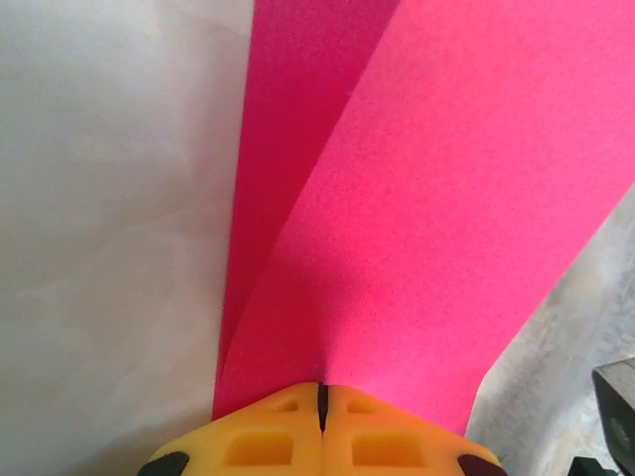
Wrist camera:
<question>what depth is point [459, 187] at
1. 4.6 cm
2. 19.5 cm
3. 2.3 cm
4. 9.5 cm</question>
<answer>4. 9.5 cm</answer>
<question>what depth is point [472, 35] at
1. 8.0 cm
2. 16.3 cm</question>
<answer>1. 8.0 cm</answer>
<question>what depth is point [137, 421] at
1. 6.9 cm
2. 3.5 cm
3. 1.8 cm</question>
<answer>1. 6.9 cm</answer>
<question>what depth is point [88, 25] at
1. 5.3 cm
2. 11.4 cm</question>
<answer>1. 5.3 cm</answer>
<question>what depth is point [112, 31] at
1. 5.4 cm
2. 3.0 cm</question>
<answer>1. 5.4 cm</answer>
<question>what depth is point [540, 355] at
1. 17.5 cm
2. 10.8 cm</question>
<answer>1. 17.5 cm</answer>
